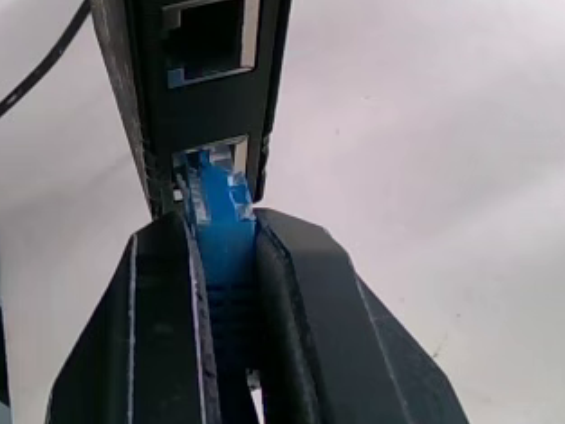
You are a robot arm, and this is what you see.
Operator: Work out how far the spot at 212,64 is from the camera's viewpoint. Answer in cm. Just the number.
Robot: 9
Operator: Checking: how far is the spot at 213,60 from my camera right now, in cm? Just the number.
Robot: 9
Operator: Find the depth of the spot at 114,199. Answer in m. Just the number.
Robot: 0.29
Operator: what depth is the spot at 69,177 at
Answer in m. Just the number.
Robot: 0.31
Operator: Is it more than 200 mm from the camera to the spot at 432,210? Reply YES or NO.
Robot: YES.
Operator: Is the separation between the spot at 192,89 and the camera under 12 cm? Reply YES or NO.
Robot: YES.
